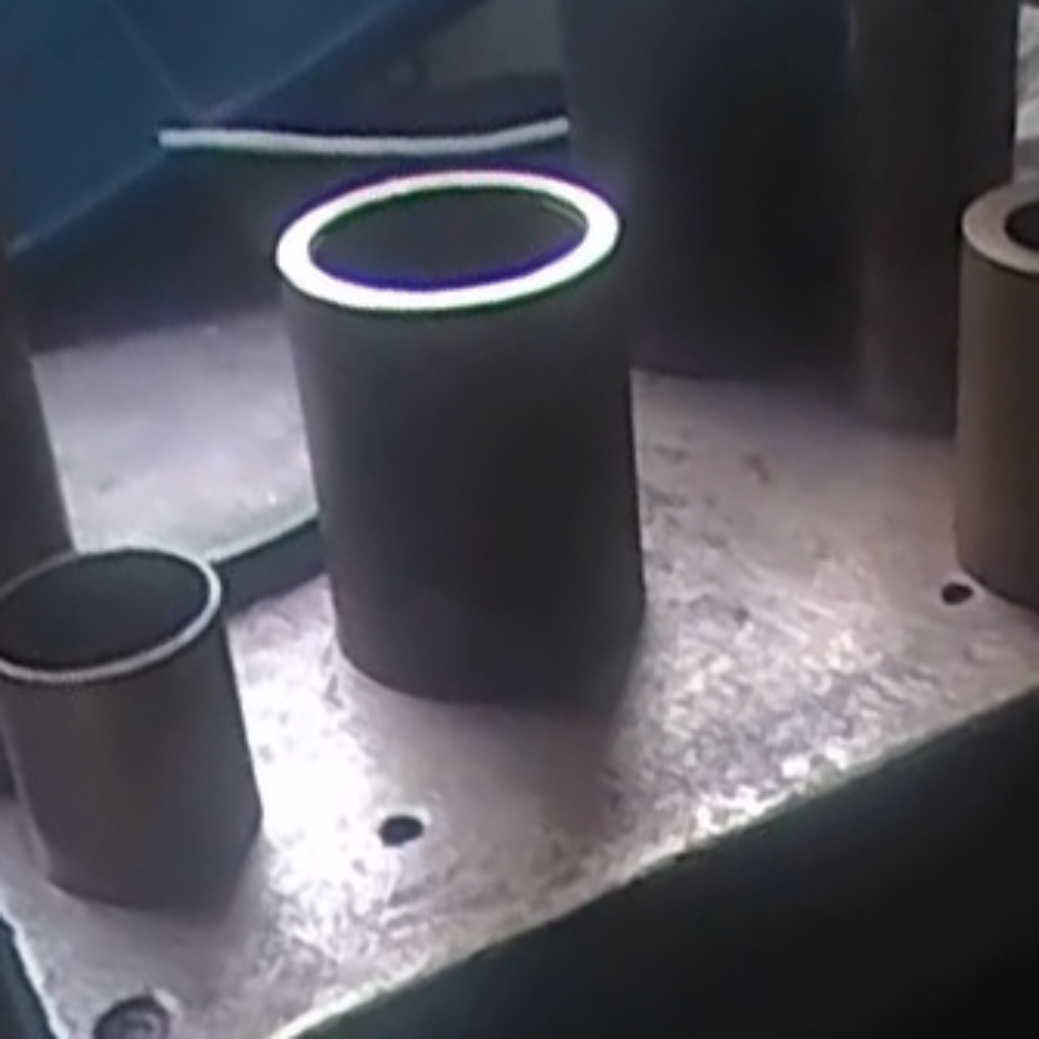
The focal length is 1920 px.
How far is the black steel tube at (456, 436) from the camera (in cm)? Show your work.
Endpoints: (446, 168), (481, 704)
Real size ≈ 18.3 cm
Apparent size = √((481 - 446)² + (704 - 168)²) = 537 px
Distance from the camera = focal length × real size / apparent size = 1920 × 18.3 / 537 = 65.4 cm
